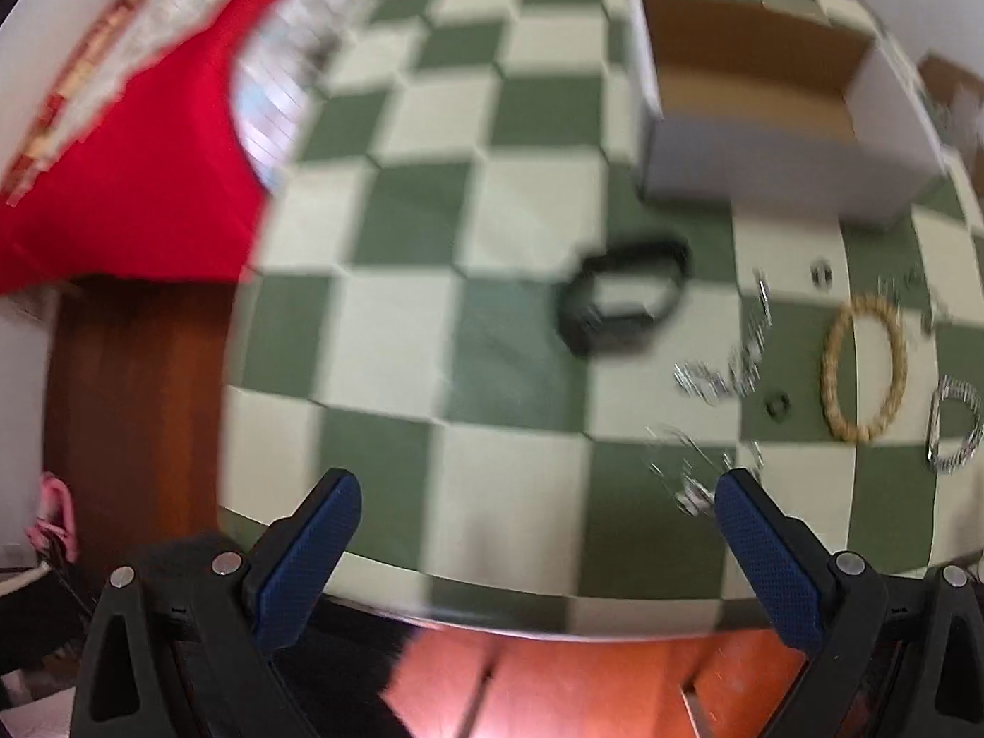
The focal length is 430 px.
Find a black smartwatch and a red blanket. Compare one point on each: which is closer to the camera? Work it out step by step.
Black smartwatch: at (589, 327), depth ≈ 18.2 cm
Red blanket: at (193, 221), depth ≈ 39.3 cm
Compare the depths: 18.2 < 39.3
Closer: black smartwatch
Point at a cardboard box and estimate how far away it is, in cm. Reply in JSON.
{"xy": [758, 104], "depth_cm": 23.3}
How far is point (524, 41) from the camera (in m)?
0.265
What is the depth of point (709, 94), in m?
0.237
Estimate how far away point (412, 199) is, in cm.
24.1
